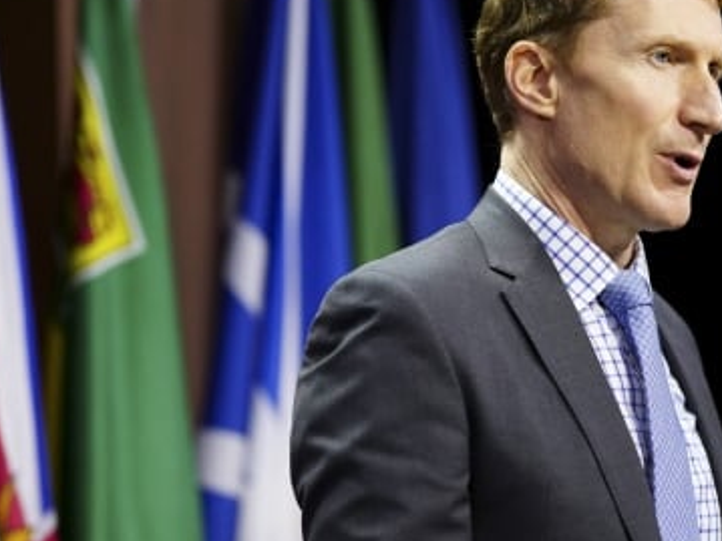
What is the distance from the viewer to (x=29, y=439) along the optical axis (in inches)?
280

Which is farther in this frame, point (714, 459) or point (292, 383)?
point (292, 383)

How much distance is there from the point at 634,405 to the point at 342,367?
365 millimetres

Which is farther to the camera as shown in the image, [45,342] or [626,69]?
[45,342]

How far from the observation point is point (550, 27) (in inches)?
168

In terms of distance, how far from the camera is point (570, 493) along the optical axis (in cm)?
381

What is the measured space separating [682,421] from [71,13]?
12.5 feet

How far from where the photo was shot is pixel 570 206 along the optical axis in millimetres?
4238

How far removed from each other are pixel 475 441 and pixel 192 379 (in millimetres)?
4454

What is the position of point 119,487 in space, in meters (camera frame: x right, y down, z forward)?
(-0.43, 0.38, 7.42)

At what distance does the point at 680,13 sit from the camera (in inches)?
165

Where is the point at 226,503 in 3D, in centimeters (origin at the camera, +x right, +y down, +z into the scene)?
(-25, 44, 786)

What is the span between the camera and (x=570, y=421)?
12.8 feet

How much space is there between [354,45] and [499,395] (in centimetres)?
458

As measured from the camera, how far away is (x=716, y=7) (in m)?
4.31

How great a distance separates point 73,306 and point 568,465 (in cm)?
375

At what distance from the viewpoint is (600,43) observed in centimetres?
419

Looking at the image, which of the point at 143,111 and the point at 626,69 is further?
the point at 143,111

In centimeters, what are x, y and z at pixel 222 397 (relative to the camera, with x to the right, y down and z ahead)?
(-26, 24, 793)

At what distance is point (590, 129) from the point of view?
416 cm

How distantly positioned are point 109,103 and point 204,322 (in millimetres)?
735
